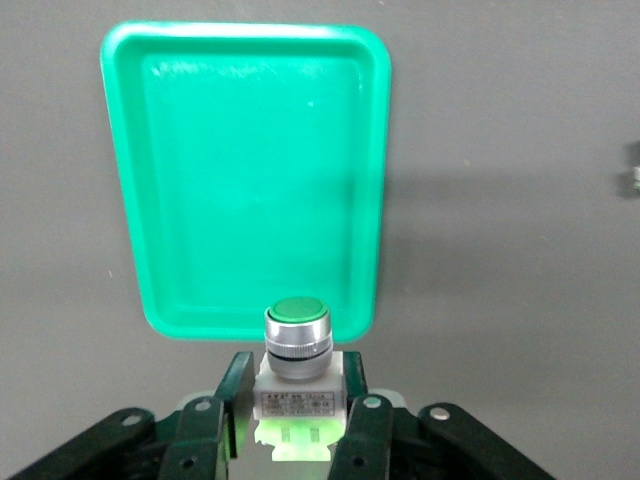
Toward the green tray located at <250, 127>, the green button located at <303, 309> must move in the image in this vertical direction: up.
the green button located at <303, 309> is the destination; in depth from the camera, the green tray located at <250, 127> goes closer
